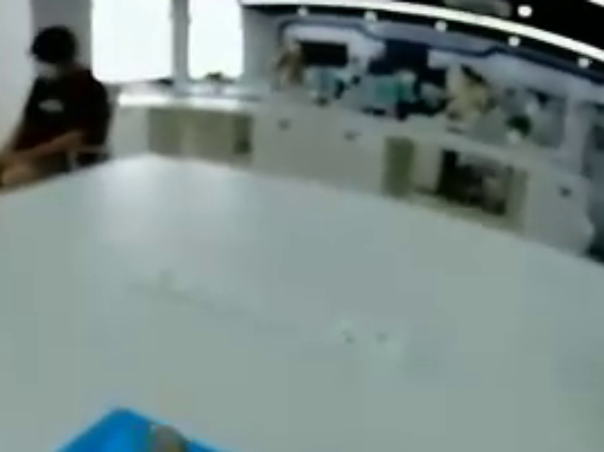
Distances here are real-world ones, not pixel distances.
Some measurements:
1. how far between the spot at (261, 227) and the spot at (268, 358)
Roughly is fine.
1 ft
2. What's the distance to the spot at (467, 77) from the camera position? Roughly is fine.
15 ft
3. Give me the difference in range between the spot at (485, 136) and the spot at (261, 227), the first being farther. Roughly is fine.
10 ft
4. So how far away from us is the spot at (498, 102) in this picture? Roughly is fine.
16 ft
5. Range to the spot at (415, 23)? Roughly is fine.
18 ft
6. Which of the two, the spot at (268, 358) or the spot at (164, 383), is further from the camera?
the spot at (268, 358)
